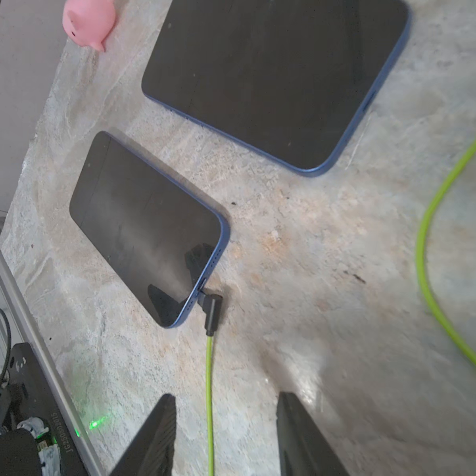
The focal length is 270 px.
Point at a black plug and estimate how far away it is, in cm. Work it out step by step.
Location: (210, 301)
Opposite edges: (205, 328), (210, 294)
Size in pixels = √((210 - 205)² + (328 - 294)²) = 34 px
Actual size ≈ 1.7 cm
Depth = focal length × actual size / size in pixels = 270 × 1.7 / 34 = 13.5 cm
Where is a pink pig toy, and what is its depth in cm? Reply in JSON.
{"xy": [88, 15], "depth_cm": 21.9}
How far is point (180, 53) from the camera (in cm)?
17.1
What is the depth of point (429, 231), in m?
0.099
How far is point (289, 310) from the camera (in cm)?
12.4
